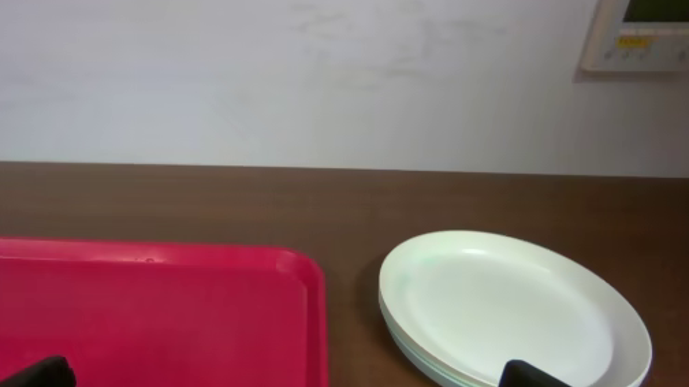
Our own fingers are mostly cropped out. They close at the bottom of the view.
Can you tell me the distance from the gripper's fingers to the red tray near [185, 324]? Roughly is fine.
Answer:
It measures 27 centimeters.
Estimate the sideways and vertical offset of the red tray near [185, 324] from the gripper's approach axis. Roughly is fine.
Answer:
Shift 8 centimeters to the left and 15 centimeters down.
